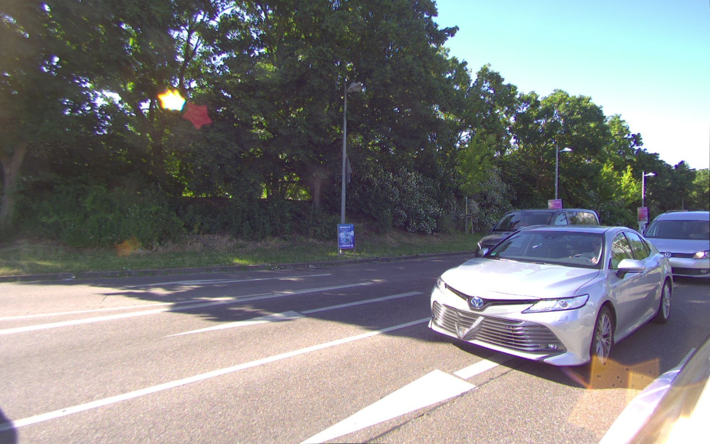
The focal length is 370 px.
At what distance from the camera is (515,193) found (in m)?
29.0

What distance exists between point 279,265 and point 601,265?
8731mm

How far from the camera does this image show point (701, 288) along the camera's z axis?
319 inches

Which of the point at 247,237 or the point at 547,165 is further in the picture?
the point at 547,165

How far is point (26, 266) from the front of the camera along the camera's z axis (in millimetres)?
9087

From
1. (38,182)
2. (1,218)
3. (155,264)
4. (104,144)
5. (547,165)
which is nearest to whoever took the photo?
(155,264)

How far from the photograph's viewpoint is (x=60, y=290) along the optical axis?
24.7 feet

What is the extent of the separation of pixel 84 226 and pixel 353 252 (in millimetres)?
8795

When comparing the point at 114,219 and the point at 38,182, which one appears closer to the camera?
the point at 114,219

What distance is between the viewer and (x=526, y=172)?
32272 mm

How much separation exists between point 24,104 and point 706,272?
1770 cm

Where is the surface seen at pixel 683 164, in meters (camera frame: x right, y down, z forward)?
(43.78, -6.69, 48.22)

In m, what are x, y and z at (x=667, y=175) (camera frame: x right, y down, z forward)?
(40.52, -5.24, 46.88)

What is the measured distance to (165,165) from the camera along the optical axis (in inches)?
727

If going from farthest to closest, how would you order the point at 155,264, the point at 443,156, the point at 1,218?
the point at 443,156, the point at 1,218, the point at 155,264

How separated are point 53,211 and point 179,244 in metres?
4.00

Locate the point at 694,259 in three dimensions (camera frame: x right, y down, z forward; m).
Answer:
(8.30, 0.98, 8.86)

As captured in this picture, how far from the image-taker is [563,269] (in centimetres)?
408

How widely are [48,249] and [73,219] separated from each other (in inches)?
48.8

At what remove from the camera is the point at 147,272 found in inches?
380

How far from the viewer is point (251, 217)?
49.3ft

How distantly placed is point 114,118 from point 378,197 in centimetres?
1229
